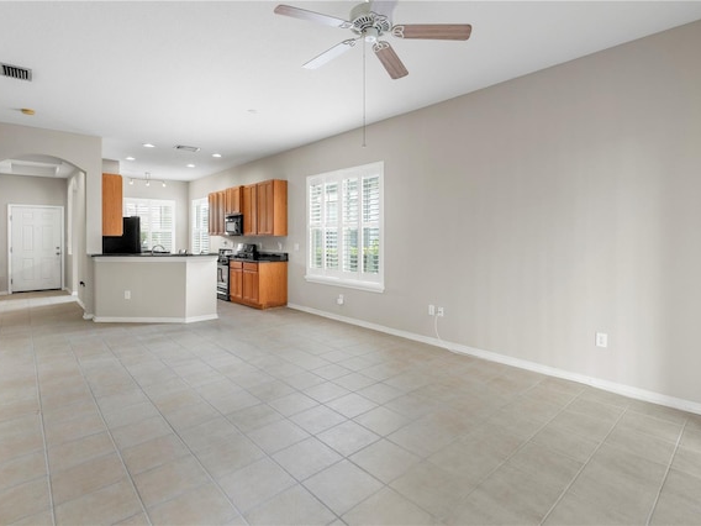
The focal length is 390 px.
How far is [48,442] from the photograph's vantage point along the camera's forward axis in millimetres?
2451

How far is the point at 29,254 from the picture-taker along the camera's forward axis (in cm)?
903

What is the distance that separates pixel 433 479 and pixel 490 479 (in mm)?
305

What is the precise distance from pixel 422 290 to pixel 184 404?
115 inches

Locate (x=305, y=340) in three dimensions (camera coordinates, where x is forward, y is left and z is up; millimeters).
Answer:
(4905, 565, -977)

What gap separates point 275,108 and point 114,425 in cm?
381

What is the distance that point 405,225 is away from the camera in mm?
5039

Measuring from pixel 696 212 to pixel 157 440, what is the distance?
4.12m

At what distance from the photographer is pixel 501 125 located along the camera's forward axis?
13.1ft

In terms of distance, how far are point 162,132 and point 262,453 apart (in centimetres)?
540

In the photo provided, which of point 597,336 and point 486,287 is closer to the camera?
point 597,336

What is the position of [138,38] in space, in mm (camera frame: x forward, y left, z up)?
(3195, 1725, 1829)

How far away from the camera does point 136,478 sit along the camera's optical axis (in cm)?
208

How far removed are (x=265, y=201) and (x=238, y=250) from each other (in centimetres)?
200

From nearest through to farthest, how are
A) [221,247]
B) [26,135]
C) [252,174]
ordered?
[26,135], [252,174], [221,247]

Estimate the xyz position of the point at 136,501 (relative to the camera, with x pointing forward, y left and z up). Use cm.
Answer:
(189, 103, -116)

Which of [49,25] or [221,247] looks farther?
[221,247]

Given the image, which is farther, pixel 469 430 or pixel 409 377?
pixel 409 377

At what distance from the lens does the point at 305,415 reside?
2833 millimetres

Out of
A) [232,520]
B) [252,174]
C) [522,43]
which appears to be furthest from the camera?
[252,174]

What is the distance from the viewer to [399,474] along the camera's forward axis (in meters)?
2.11

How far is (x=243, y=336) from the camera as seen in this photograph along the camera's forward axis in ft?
16.7

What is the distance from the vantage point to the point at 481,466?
219cm
